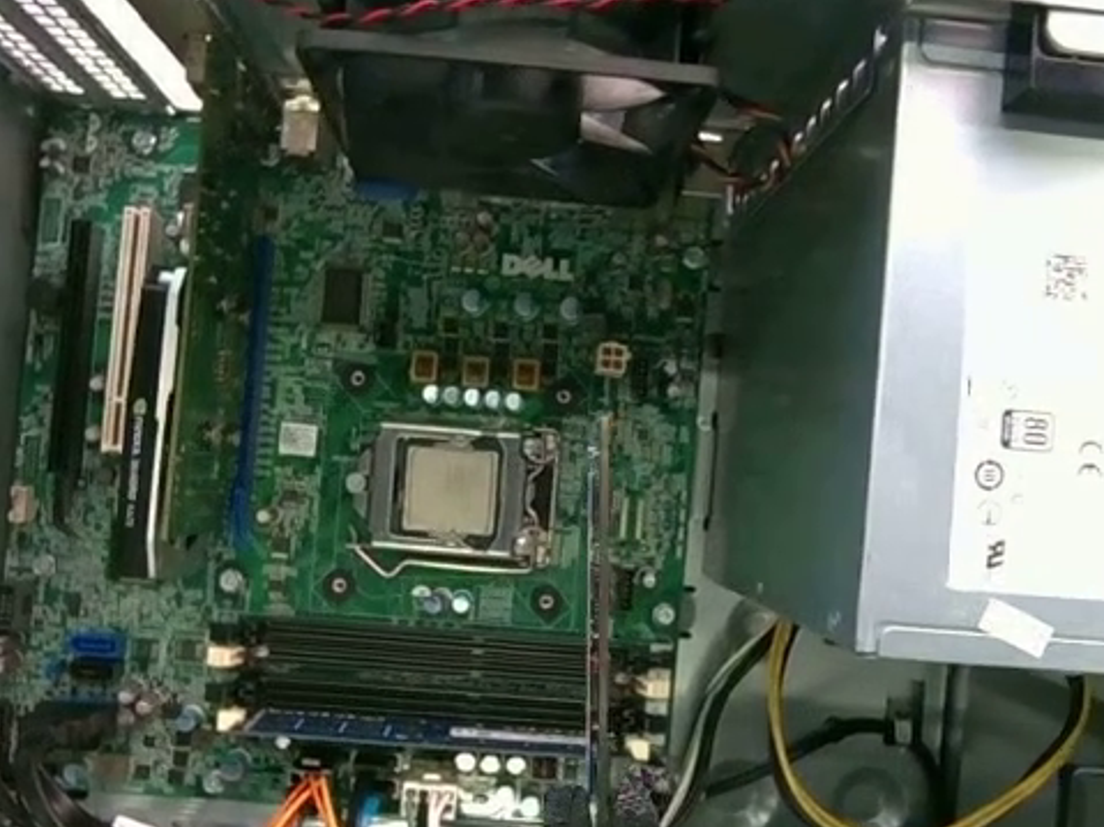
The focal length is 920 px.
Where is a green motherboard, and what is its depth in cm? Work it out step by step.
Position in the image: (397, 362)
Edge pixels: (22, 408), (691, 487)
Apparent size = √((691 - 22)² + (487 - 408)²) = 674 px
True size ≈ 24.2 cm
Depth = focal length × true size / apparent size = 920 × 24.2 / 674 = 33.0 cm
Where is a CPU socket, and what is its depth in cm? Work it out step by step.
Position in the image: (455, 489)
Edge pixels: (367, 488), (553, 500)
Apparent size = √((553 - 367)² + (500 - 488)²) = 186 px
True size ≈ 6.7 cm
Depth = focal length × true size / apparent size = 920 × 6.7 / 186 = 33.1 cm
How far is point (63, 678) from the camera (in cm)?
32.1
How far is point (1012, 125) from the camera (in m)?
0.198
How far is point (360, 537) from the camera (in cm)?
32.9
